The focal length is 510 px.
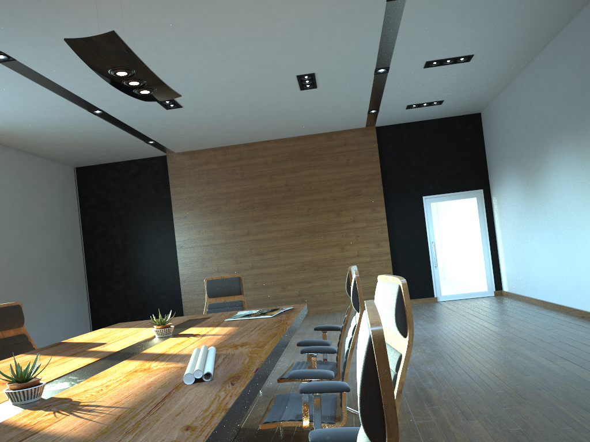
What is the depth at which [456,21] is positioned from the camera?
19.2ft

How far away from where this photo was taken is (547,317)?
7101 millimetres

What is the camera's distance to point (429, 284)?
10381 millimetres

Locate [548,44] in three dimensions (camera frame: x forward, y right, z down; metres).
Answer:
(6.89, 3.43, -2.71)

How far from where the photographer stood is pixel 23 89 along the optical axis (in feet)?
21.1

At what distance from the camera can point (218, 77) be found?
6768 mm

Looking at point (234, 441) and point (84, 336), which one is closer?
point (234, 441)

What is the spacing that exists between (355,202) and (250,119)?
286cm

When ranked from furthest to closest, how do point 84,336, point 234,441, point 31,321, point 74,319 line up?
point 74,319, point 31,321, point 84,336, point 234,441

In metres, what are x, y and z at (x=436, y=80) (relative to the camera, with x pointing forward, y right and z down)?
(7.92, 2.20, -2.55)

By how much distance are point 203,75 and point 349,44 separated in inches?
75.9

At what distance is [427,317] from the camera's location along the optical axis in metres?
8.31

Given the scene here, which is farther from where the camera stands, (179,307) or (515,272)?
(179,307)

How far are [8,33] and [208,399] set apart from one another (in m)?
4.88

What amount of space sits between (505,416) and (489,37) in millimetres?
4938

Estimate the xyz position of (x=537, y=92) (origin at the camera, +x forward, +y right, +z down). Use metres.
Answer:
(7.45, 3.54, -2.23)

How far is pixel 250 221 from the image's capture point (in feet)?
35.0

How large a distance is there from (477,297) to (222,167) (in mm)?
5872

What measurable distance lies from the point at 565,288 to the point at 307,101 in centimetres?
479

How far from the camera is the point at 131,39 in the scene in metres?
5.40

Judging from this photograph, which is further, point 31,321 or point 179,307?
point 179,307

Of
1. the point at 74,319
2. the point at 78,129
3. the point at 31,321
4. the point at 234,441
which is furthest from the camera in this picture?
the point at 74,319

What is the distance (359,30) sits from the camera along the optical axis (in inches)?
229
